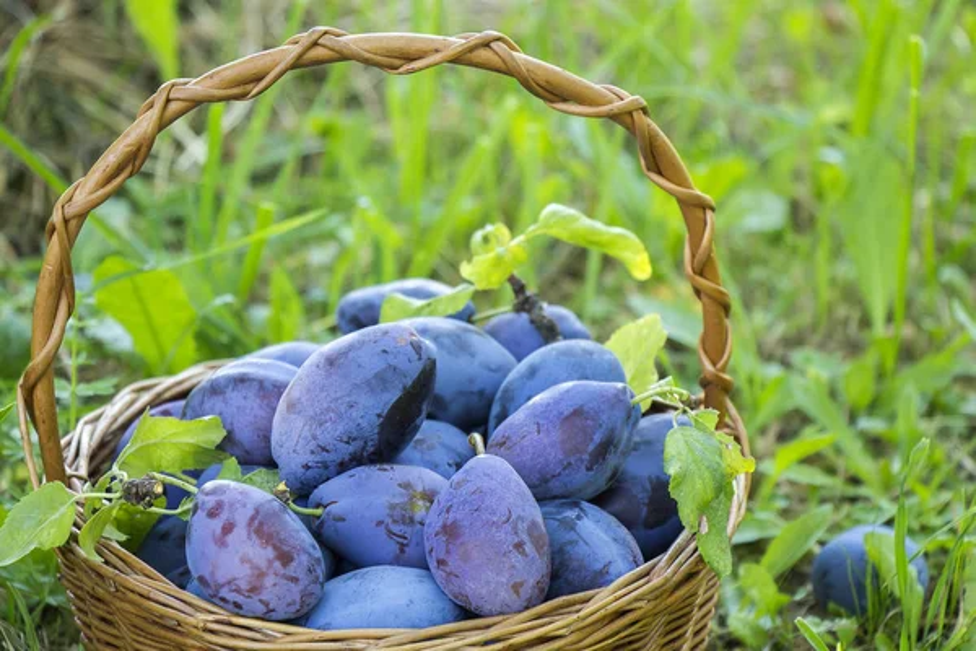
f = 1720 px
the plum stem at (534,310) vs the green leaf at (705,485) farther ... The plum stem
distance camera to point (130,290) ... 0.712m
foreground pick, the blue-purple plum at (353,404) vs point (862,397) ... The blue-purple plum at (353,404)
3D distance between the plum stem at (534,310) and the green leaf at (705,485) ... 0.130m
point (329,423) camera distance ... 0.531m
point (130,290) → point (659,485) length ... 0.259m
